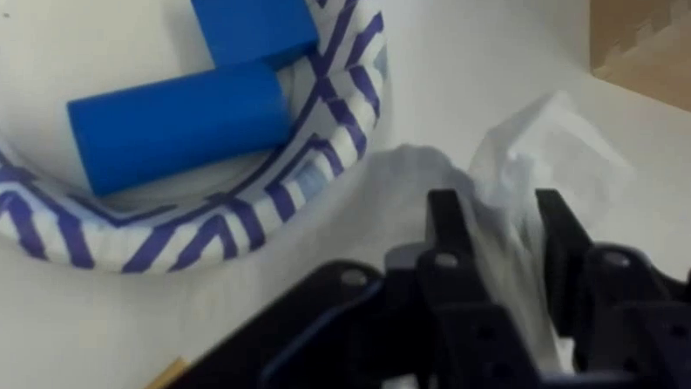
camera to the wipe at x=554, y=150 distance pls 179 millimeters
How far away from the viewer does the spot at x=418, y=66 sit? 262 millimeters
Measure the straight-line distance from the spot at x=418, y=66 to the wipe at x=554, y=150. 97 millimeters
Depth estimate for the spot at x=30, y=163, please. 199 millimeters
